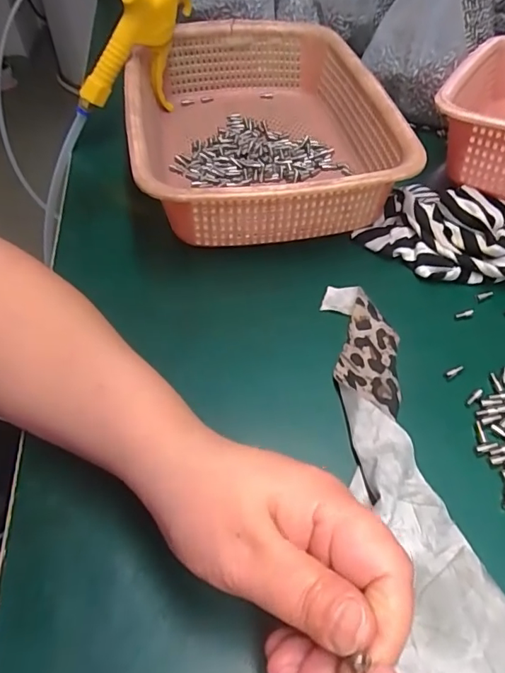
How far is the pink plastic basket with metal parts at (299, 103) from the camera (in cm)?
46.3
